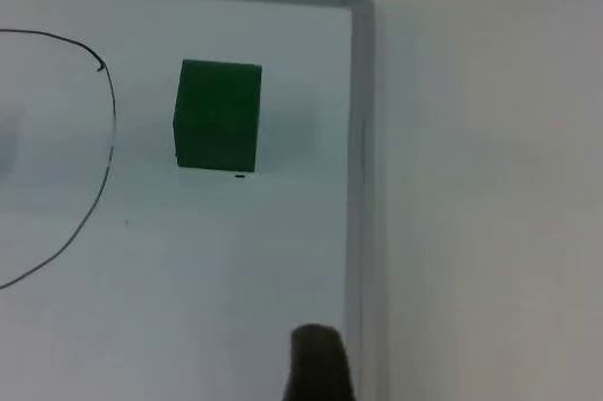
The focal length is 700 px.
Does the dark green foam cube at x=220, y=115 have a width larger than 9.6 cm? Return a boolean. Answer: False
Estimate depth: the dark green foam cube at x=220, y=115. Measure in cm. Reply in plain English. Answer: The camera is separated from the dark green foam cube at x=220, y=115 by 41.4 cm.
